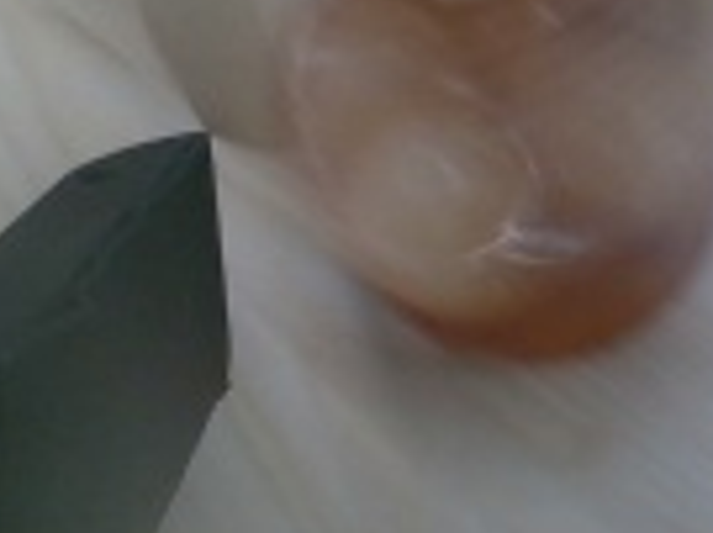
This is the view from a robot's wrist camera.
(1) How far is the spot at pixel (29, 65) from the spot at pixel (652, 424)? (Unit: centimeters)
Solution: 11.7
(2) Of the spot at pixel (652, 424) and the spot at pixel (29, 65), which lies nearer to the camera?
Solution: spot at pixel (652, 424)
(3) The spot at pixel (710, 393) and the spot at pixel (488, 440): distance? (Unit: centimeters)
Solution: 2.8
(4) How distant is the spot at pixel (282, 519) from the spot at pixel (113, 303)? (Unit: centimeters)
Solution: 7.2
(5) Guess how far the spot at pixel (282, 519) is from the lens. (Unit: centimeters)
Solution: 14.8
